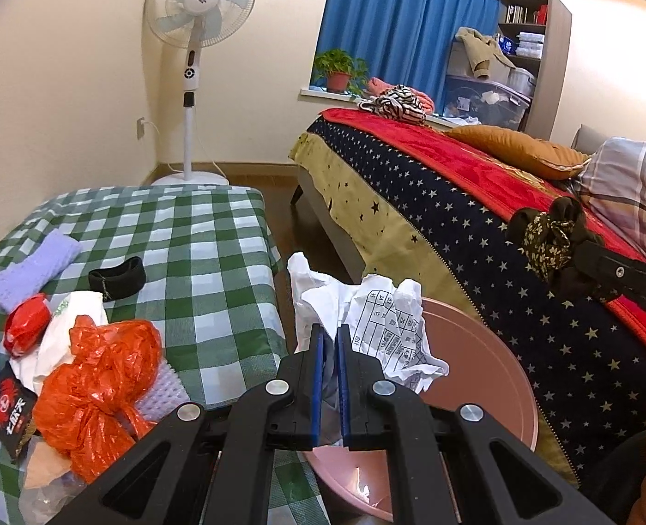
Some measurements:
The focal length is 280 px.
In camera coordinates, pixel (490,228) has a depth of 29.3 cm.
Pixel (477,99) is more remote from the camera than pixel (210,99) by 55.9 cm.
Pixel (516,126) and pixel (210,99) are 227.8 cm apart.
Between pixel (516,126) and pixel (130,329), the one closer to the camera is pixel (130,329).
